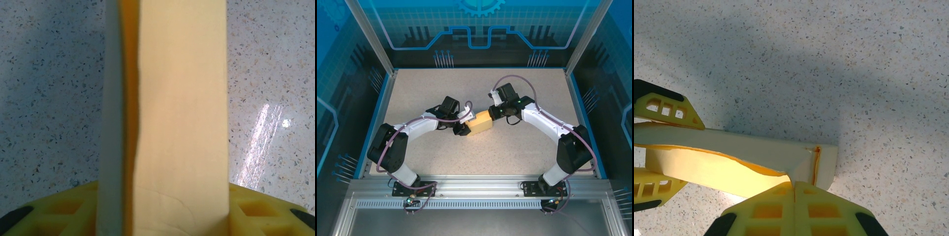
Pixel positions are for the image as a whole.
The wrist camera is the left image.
Is distance camera to the paper box @ <182, 123> smaller than 11 centimetres?
yes
whether the point at <251, 202> is farther from the viewer than the point at <278, 77>
no
Work out how far the point at <236, 36> is from the camera's viewpoint. A rough figure will do.
18 centimetres
ok so the point at <16, 127> and the point at <290, 210>, which one is further away from the camera in this shot
the point at <16, 127>
Measure the straight-line distance from the paper box @ <182, 123> to the point at <43, 61>. A rough figure will do.
17 centimetres
So how far away from us is the point at <43, 61> in this picture? A rough figure will do.
17 centimetres
